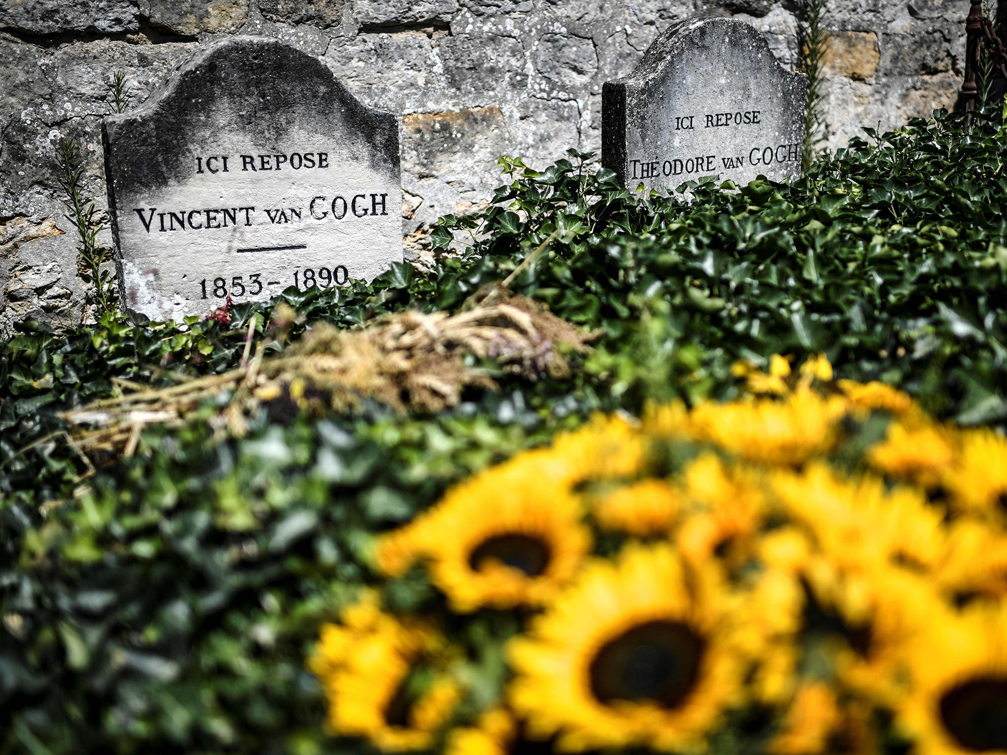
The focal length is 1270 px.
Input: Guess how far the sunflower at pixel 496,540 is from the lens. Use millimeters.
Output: Approximately 945 mm
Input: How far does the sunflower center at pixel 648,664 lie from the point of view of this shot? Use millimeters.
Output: Approximately 870 mm
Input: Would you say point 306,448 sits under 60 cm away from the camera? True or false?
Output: False
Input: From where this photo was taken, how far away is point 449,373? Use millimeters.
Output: Approximately 1210 mm
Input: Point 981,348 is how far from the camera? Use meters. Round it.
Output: Approximately 1.24 m
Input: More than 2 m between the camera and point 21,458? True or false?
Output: False
